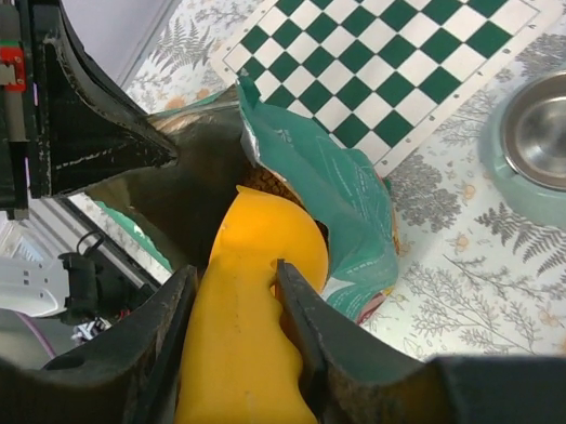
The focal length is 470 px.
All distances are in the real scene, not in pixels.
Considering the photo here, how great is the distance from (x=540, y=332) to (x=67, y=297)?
0.525 m

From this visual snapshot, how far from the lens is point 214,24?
744mm

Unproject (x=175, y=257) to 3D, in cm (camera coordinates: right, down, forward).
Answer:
(-6.4, 2.7, 27.3)

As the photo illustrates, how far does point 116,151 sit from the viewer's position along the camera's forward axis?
25.0cm

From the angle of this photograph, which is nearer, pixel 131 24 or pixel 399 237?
pixel 399 237

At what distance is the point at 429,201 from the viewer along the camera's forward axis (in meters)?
0.563

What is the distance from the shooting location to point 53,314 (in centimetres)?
55.5

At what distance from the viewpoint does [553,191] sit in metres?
0.472

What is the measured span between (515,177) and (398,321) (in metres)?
0.197

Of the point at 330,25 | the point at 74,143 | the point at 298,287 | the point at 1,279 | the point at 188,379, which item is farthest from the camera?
the point at 330,25

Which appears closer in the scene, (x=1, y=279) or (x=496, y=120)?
(x=1, y=279)

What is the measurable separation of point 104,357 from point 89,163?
0.196m

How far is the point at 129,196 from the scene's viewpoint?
0.287 m

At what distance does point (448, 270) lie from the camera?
1.770 feet

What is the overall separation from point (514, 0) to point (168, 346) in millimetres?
634

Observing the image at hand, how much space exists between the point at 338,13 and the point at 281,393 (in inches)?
26.07

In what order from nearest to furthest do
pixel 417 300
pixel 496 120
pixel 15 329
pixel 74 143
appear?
pixel 74 143 → pixel 496 120 → pixel 417 300 → pixel 15 329

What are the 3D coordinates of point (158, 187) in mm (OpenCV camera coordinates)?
(-78, -15, 286)

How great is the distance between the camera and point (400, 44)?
61.6 cm

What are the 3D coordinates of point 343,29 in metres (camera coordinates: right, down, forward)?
(0.081, -0.250, 0.651)

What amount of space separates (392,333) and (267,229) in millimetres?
425

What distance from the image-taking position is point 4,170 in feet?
0.645

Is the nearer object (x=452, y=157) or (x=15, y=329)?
(x=452, y=157)
